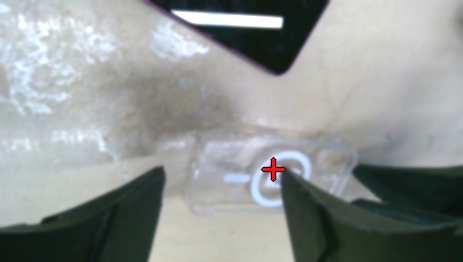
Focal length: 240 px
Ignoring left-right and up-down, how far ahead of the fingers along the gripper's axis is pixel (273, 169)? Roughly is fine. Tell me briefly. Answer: 0.03 m ahead.
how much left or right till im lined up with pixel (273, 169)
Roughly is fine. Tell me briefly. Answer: Around 0.04 m right.
